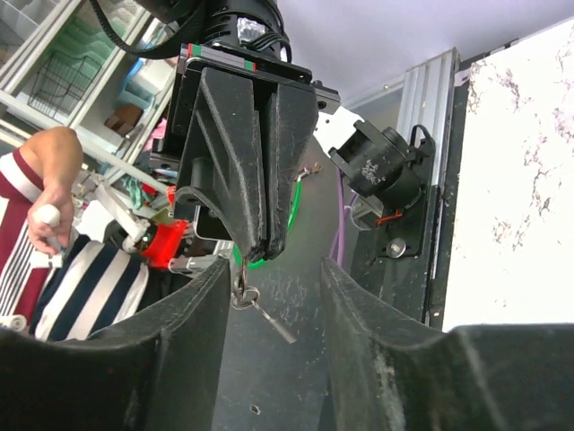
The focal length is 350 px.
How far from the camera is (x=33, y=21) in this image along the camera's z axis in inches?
66.84

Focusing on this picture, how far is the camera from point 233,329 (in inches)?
27.31

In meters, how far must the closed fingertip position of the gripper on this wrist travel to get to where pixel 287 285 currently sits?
0.498

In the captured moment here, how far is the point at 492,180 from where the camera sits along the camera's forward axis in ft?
1.463

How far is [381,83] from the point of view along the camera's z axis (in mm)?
724

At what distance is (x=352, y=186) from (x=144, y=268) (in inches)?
30.72

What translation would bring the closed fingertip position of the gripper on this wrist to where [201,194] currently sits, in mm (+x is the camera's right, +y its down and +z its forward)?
(-38, -31, 26)

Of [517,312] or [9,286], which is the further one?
[9,286]

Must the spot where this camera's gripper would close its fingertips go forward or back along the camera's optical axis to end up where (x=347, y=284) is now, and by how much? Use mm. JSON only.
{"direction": "back", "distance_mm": 42}

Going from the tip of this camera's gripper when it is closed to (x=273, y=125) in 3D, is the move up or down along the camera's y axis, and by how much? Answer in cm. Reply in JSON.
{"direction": "up", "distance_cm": 5.8}

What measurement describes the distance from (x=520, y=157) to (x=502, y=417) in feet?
1.625

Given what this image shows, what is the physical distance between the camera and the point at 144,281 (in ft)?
3.280

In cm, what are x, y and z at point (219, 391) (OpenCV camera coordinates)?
(-12.7, 31.6, 63.5)

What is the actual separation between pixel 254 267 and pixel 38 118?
1.623m

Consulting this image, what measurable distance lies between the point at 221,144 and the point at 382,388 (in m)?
0.122

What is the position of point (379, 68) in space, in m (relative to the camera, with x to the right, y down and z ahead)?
(0.180, -0.295, 0.696)

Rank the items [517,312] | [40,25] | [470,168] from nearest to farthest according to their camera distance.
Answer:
[517,312] → [470,168] → [40,25]

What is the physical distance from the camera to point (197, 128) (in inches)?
6.72

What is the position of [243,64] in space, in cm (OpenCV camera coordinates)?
(-2.0, -6.7, 15.3)

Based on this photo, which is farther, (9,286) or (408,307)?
(9,286)

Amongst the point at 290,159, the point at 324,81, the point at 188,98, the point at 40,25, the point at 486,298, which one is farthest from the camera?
the point at 40,25

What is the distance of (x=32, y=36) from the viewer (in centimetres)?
169.2

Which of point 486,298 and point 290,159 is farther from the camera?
point 486,298

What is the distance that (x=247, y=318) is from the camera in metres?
0.676

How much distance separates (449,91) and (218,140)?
0.548m

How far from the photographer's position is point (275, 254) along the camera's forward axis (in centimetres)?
12.7

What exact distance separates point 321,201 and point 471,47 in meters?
0.373
